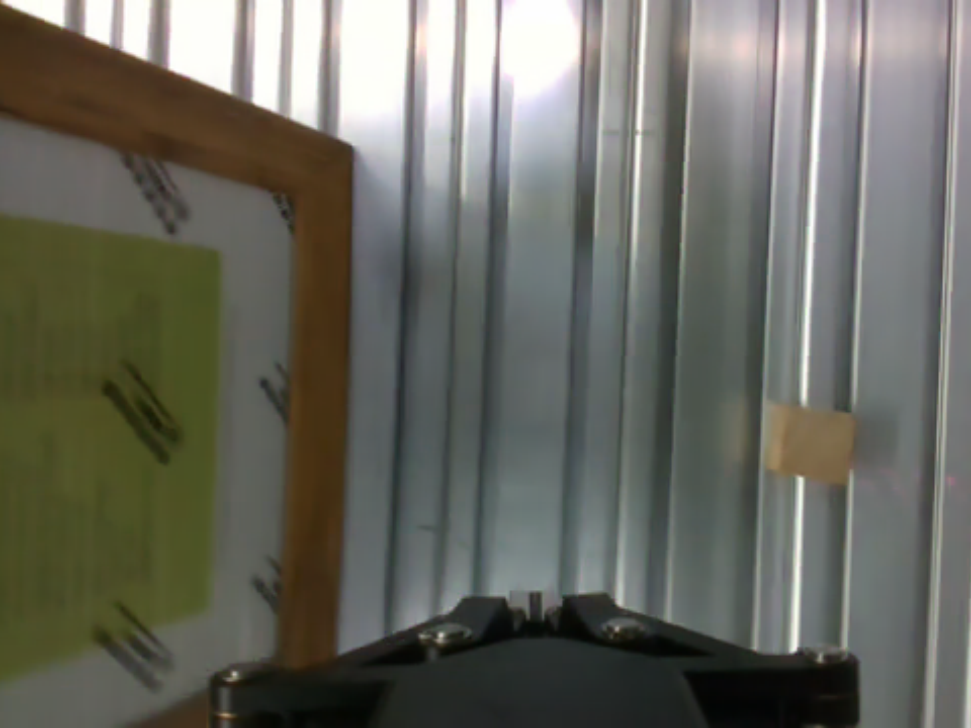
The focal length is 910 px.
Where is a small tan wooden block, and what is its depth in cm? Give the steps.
Location: (810, 433)
Edge pixels: (767, 438), (853, 450)
Apparent size = sqrt((853 - 767)^2 + (450 - 438)^2) = 87 px
Actual size ≈ 3.6 cm
Distance = focal length * actual size / apparent size = 910 * 3.6 / 87 = 37.7 cm
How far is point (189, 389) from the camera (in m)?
0.341
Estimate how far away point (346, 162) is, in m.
0.418
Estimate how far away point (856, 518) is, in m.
0.415
